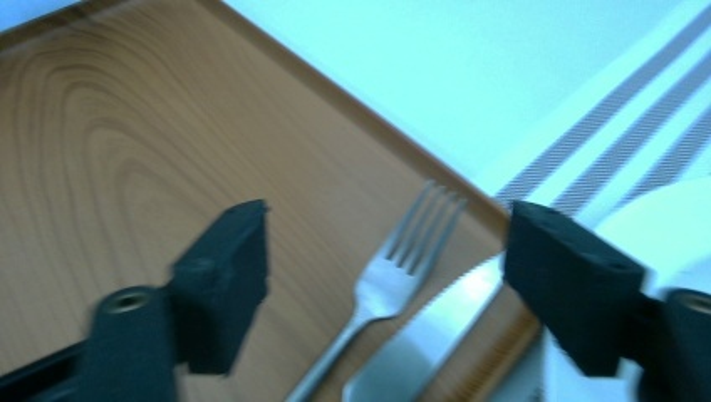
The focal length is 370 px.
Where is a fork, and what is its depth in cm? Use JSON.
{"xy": [403, 258], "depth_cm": 16.7}
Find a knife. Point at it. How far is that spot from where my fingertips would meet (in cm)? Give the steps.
Where the fingertips would meet: at (383, 221), depth ≈ 11.2 cm
Knife: at (428, 334), depth ≈ 14.6 cm
Forward = object depth - fingertip depth = 14.6 - 11.2 = 3.4 cm
Right of the fingertips ≈ 2.1 cm
Down from the fingertips ≈ 4.7 cm
Total distance = sqrt(forward^2 + right^2 + down^2) = sqrt(3.4^2 + 2.1^2 + 4.7^2) = 6.2 cm
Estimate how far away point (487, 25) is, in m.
0.274
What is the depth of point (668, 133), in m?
0.209
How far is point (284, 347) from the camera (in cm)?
14.8
